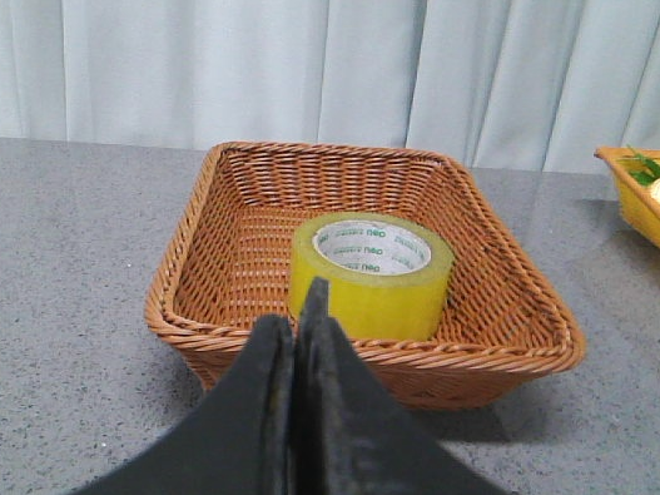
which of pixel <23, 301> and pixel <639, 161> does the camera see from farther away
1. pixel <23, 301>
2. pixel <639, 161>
2
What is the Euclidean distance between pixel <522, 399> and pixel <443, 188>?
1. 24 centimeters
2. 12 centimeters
1
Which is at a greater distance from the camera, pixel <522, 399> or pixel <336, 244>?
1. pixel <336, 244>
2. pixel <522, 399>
1
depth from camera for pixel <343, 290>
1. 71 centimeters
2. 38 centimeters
2
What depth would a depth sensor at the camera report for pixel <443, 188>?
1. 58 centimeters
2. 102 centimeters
1
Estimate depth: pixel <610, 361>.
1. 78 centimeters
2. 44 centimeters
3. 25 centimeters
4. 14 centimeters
2
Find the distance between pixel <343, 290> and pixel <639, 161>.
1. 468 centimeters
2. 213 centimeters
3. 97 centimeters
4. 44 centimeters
4
